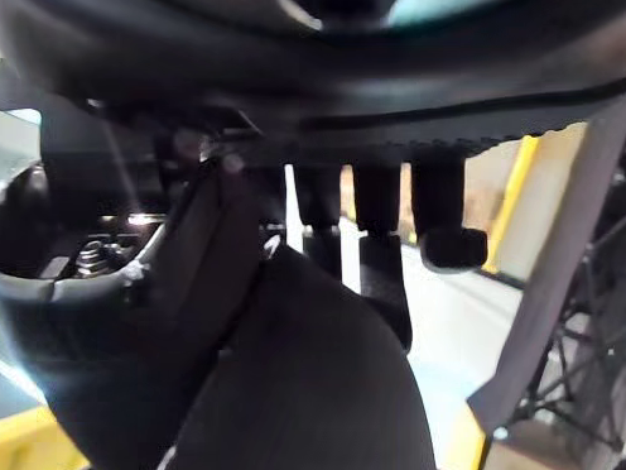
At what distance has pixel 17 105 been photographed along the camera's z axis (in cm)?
6.3

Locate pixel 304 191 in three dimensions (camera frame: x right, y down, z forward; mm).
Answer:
(-3, -15, 131)

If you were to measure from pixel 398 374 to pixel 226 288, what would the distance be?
0.037 m

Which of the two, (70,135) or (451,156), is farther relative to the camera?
(451,156)

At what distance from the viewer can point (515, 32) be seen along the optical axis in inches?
1.94

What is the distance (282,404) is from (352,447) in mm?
14

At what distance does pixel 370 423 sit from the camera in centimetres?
6.6

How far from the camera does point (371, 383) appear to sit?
0.228ft

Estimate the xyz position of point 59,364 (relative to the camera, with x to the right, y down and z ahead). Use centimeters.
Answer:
(-3.6, 1.8, 5.4)

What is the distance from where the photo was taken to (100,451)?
0.062 m

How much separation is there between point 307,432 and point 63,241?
0.051 metres

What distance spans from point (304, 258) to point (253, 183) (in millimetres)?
20

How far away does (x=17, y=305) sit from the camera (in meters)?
0.052

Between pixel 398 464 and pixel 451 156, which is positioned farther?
pixel 451 156

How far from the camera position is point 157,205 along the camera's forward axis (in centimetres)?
6.1

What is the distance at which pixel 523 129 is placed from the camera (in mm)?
66

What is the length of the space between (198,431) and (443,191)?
10.6 cm

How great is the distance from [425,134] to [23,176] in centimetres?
6.9

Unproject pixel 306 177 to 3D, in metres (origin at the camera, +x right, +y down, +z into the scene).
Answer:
(-0.002, -0.019, 0.128)

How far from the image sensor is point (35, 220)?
63 millimetres

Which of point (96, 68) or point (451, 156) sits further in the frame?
point (451, 156)
